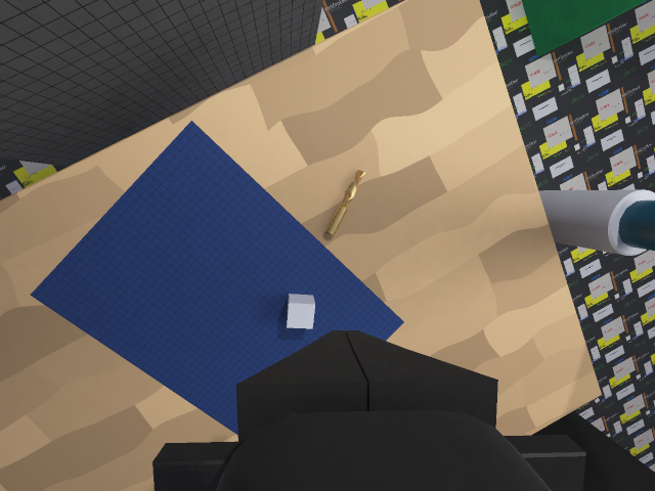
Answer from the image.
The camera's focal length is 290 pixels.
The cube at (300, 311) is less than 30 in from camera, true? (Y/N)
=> Y
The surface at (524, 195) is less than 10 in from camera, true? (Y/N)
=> N
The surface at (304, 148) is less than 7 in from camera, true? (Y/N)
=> N
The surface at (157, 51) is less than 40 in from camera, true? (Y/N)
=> Y
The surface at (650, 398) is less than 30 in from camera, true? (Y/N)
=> N
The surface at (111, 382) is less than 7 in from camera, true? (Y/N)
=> N
